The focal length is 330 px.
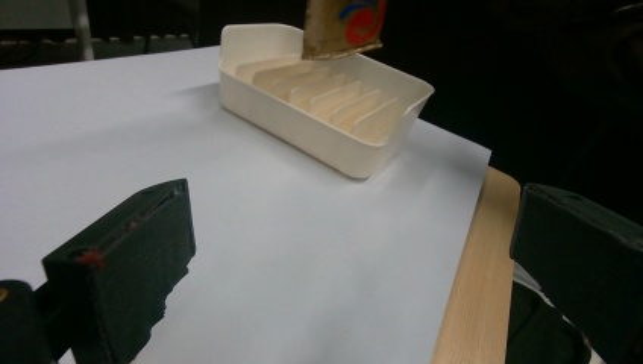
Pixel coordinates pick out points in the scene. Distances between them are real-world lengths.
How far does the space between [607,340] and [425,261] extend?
0.749 ft

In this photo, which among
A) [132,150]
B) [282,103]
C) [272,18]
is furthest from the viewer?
[272,18]

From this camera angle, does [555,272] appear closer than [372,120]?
Yes

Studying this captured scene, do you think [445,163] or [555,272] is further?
[445,163]

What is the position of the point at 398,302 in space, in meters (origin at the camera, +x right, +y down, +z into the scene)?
(0.056, 0.089, 0.242)

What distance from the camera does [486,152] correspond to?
52.3 cm

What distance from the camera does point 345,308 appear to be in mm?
227

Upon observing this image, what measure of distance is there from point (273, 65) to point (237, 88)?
6.6 centimetres

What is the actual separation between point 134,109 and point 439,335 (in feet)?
1.223

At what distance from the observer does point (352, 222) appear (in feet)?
0.988

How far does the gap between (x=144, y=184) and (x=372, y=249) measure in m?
0.198

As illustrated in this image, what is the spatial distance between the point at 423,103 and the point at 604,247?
0.325 m

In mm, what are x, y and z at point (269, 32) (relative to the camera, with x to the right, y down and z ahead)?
(-70, -200, 438)

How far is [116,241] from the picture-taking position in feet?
0.201

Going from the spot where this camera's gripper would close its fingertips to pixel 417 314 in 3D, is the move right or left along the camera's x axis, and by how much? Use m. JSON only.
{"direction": "right", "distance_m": 0.060}

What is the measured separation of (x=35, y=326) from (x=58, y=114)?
35.7cm

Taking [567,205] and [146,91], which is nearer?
[567,205]

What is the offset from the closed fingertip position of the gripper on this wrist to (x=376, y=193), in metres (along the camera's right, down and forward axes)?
(0.049, 0.004, 0.235)

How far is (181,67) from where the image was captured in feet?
1.588

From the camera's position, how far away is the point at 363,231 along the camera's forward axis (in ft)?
0.967

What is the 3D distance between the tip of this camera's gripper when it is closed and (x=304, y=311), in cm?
13.1

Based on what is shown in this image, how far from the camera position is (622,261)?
6.0 centimetres

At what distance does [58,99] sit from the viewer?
0.339 m

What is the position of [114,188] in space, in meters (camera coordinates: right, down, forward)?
(-0.165, 0.005, 0.261)

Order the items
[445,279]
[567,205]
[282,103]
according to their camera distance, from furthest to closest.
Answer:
[282,103]
[445,279]
[567,205]

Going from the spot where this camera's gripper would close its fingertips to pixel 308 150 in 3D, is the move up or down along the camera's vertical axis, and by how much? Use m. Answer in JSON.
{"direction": "up", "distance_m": 0.042}

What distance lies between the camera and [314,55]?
0.346 m
